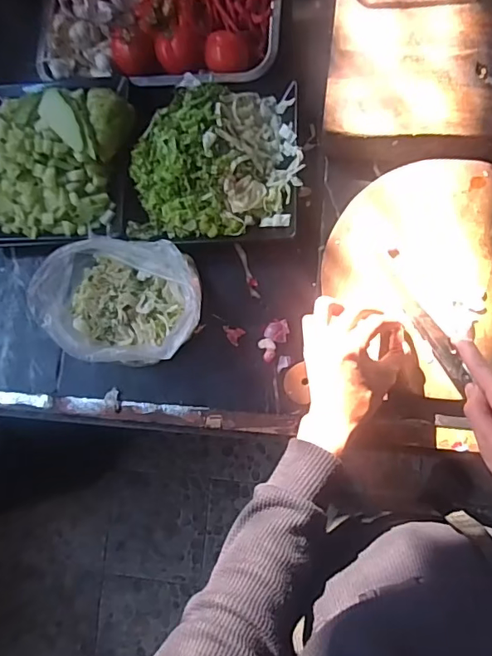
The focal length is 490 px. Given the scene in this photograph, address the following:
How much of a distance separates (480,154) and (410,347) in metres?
0.228

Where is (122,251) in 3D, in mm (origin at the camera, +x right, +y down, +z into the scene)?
(-130, -81, 550)

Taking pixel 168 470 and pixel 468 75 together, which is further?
pixel 168 470

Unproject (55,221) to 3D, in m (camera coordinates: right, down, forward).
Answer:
(-0.218, -0.122, 0.602)

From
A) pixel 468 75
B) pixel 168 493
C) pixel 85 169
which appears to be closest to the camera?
pixel 468 75

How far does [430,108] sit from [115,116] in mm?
349

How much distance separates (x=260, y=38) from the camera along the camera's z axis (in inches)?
23.46

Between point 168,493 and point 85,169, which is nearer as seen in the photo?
point 85,169

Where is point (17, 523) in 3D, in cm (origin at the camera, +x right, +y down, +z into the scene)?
(-65.2, 57.2, 147.5)

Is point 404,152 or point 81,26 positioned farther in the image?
point 81,26

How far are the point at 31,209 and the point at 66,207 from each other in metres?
0.046

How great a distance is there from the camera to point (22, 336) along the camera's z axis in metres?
0.614

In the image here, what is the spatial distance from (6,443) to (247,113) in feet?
4.290

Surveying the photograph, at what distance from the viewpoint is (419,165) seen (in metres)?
0.529

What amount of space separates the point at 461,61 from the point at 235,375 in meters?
0.426

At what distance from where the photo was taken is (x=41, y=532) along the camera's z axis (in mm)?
1468

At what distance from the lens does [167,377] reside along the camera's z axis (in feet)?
1.878

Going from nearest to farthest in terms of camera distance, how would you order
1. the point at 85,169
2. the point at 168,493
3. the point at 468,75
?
the point at 468,75
the point at 85,169
the point at 168,493

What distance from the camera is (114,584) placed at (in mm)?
1389

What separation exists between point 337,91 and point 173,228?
0.783 feet

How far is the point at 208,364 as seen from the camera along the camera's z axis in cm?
56.6

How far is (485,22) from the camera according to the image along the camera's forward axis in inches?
20.63

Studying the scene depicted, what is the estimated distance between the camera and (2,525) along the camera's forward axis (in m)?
1.475
